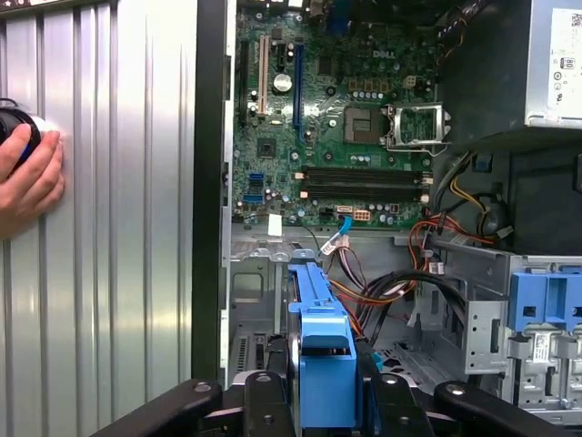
Seen from the camera, the spot at pixel 366,393 lies at a depth of 0.12 metres.
The spot at pixel 57,106 appears at a camera distance of 0.41 metres.
From where the picture was taken, the spot at pixel 499,179 is about 0.45 metres away.
The spot at pixel 130,39 lies at roughly 0.41 metres from the camera.
Going straight from the spot at pixel 358,169 to the spot at pixel 130,39 covers 0.30 metres.
The depth at the spot at pixel 358,169 is 0.42 metres.
The nearer to the camera, of the spot at pixel 413,274 and the spot at pixel 442,421, is the spot at pixel 442,421.
